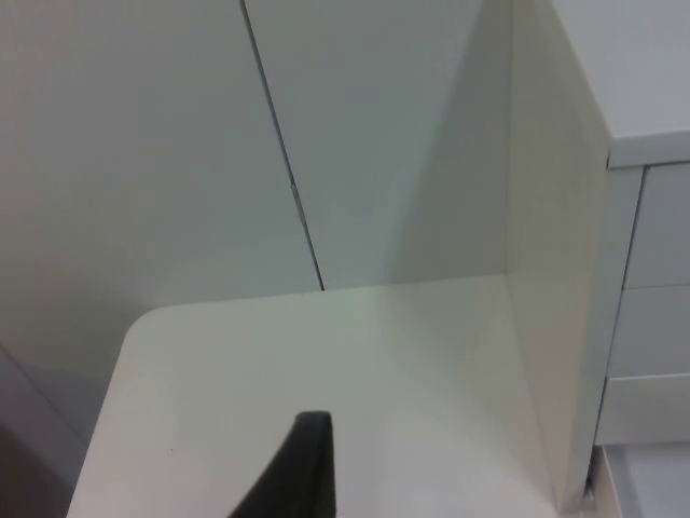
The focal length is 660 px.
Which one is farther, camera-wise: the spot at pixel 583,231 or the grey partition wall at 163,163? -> The grey partition wall at 163,163
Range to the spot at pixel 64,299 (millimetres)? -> ~752 millimetres
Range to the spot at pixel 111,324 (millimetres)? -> ~784 millimetres
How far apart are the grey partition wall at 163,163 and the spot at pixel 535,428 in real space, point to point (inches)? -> ~16.1 inches
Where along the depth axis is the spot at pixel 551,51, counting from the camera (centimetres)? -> ~37.2 centimetres
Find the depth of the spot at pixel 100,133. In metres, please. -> ~0.588 metres
